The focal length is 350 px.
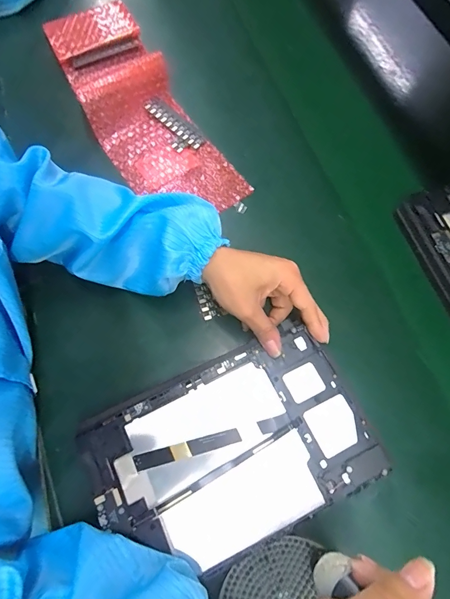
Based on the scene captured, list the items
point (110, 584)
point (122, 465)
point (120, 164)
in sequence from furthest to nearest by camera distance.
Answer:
1. point (120, 164)
2. point (122, 465)
3. point (110, 584)

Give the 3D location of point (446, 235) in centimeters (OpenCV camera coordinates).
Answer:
(24.0, -6.9, 38.4)

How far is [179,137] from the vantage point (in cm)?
45.1

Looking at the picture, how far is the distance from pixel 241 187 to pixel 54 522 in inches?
15.48

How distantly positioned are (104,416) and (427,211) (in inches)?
15.75

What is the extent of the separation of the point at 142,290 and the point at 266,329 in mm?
132

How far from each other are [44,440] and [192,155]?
14.14 inches

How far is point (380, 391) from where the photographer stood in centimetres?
36.0

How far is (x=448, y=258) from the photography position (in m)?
0.373

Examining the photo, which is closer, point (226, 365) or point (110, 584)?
point (110, 584)

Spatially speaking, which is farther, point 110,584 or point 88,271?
point 88,271

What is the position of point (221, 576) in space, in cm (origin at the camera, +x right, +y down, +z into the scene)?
(-0.3, 21.8, 27.1)

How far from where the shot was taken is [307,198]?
485 millimetres

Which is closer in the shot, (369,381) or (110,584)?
(110,584)

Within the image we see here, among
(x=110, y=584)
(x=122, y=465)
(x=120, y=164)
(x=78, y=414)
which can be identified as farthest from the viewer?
(x=120, y=164)

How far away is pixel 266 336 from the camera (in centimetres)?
32.4

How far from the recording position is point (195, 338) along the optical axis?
370 mm

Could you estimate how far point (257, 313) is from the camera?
31.4 cm

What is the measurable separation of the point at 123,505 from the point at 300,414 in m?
0.170

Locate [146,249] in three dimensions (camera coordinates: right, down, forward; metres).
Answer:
(-0.075, -0.047, 0.334)

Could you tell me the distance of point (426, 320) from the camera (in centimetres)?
37.9

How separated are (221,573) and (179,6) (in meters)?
0.821

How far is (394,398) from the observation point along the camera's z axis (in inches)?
13.98
